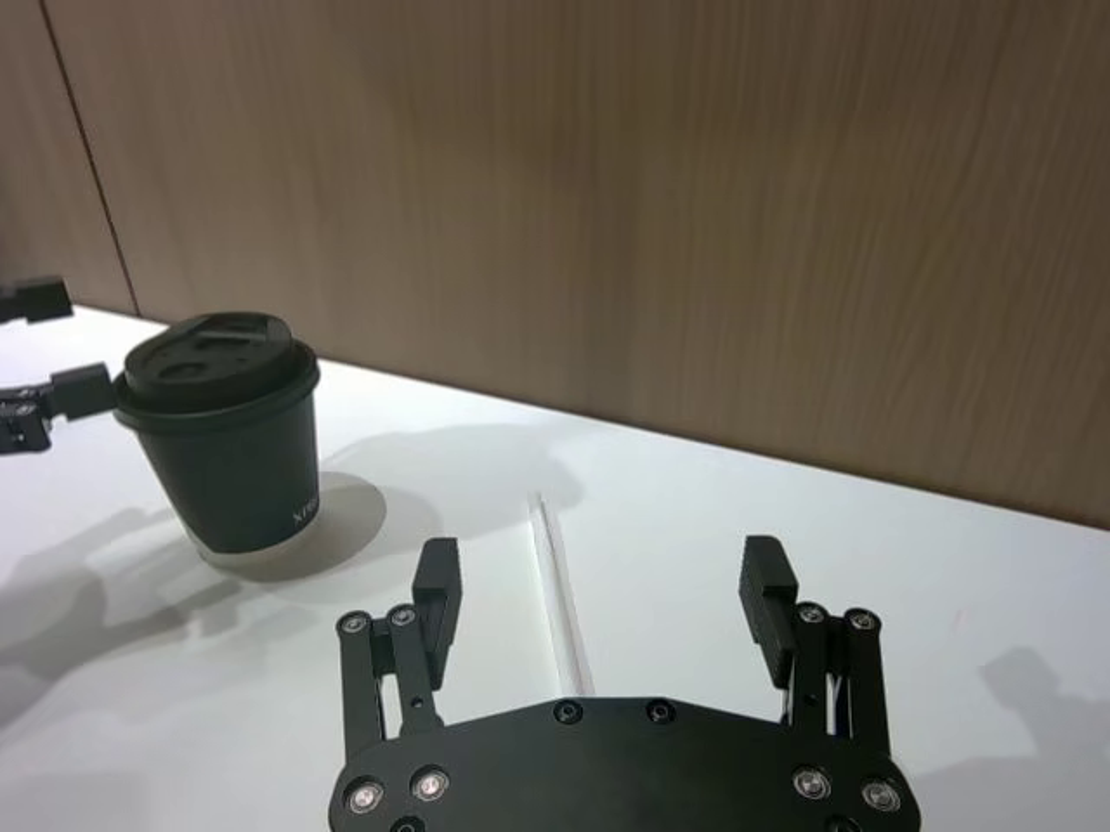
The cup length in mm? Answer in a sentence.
Judging from the image, the cup is about 117 mm long.
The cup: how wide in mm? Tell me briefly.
Measured across, the cup comes to 82 mm.
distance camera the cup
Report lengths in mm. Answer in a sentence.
By my estimate, the cup is 283 mm from the camera.
